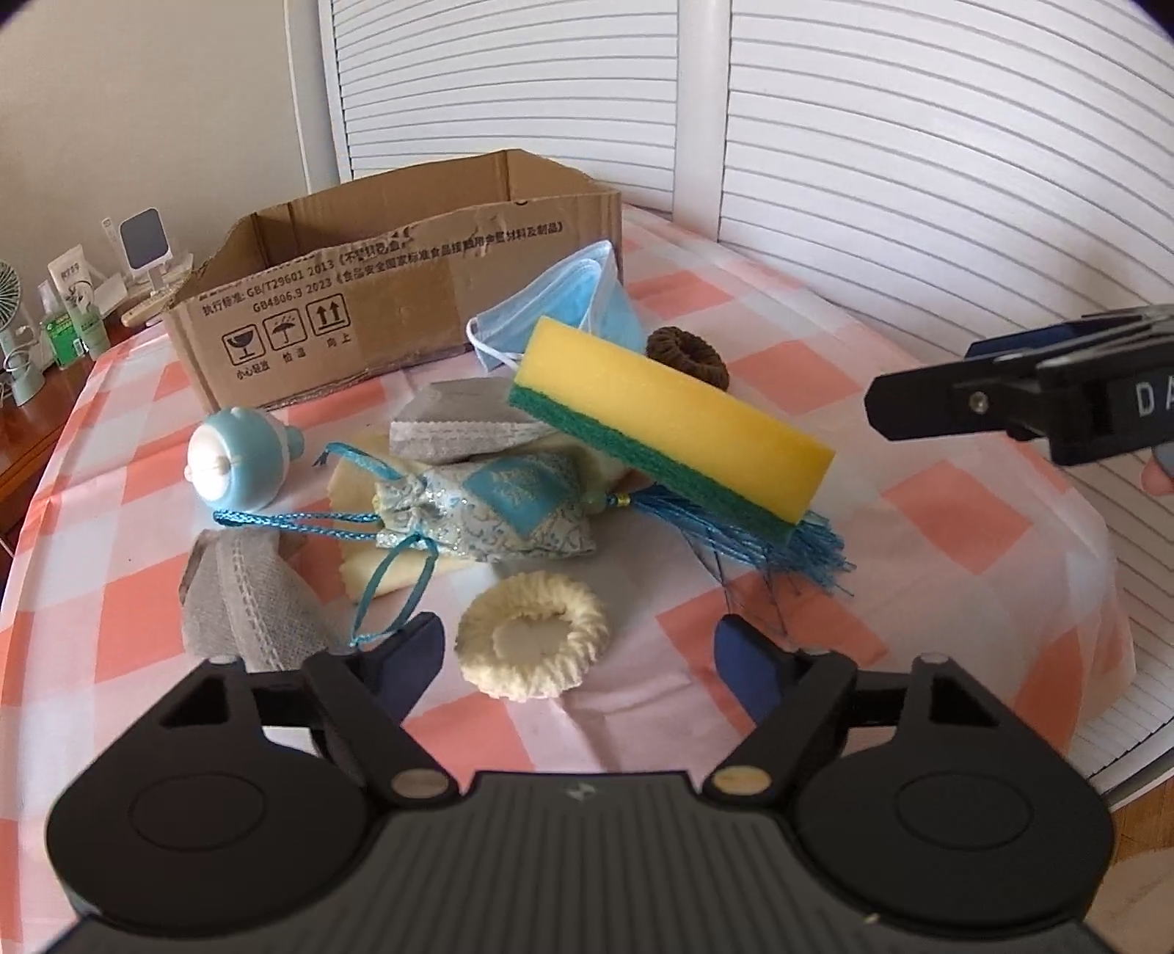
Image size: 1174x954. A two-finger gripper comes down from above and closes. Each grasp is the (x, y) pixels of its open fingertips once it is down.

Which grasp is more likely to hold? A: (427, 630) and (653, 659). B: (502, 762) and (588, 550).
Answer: A

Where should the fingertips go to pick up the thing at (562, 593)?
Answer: [[427, 666], [642, 617]]

